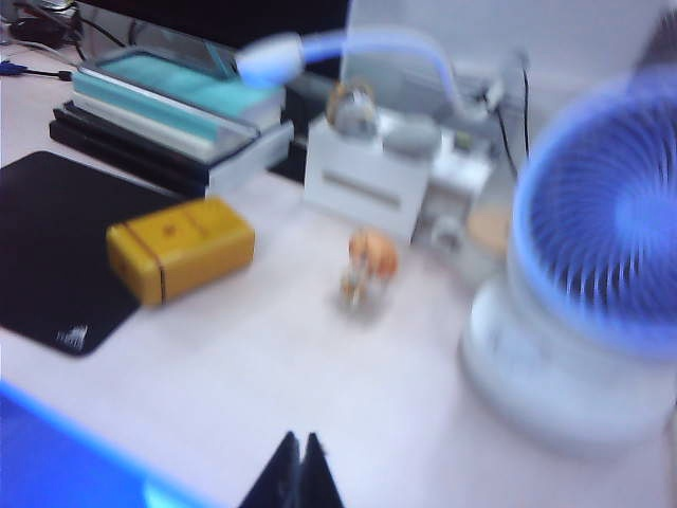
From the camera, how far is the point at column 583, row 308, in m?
0.370 m
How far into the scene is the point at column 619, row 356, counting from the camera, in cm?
44.5 cm
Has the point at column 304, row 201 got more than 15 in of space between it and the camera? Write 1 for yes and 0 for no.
1
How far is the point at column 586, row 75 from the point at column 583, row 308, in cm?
57.9 cm
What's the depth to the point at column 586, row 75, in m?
0.793 m
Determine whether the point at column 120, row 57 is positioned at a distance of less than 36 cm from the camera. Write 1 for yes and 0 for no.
0
